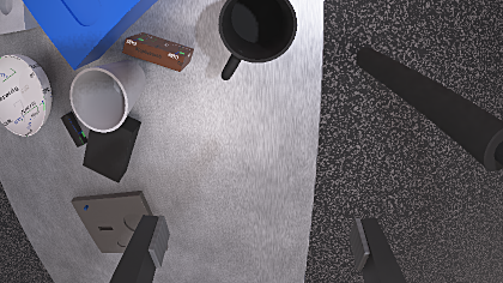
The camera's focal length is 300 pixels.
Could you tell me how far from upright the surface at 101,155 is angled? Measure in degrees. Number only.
90
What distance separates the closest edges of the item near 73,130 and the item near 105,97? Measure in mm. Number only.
85
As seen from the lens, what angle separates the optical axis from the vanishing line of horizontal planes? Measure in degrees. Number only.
63
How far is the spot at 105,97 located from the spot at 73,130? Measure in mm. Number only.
97
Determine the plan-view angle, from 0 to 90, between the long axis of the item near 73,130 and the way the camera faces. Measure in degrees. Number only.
23
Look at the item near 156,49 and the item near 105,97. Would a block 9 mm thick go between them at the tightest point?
Yes.
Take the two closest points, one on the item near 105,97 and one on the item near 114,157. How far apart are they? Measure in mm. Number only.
20
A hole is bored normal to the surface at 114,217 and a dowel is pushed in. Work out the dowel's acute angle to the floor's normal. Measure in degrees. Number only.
0
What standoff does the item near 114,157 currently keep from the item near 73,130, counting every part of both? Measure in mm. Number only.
12
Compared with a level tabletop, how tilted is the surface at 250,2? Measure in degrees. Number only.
0
